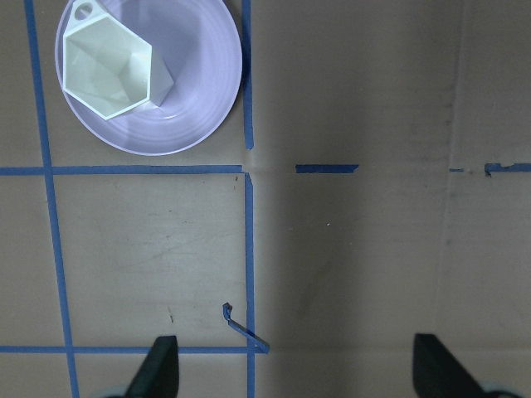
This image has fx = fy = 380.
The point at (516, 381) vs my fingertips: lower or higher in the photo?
Lower
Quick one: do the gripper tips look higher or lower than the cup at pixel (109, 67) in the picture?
Lower
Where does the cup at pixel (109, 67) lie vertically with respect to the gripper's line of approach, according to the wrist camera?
Up by 17.1 cm
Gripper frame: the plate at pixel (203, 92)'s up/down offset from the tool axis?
Up by 15.0 cm
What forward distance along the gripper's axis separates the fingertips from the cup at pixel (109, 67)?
26.4 cm
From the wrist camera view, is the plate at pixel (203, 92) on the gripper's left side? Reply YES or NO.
YES
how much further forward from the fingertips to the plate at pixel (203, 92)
28.9 cm
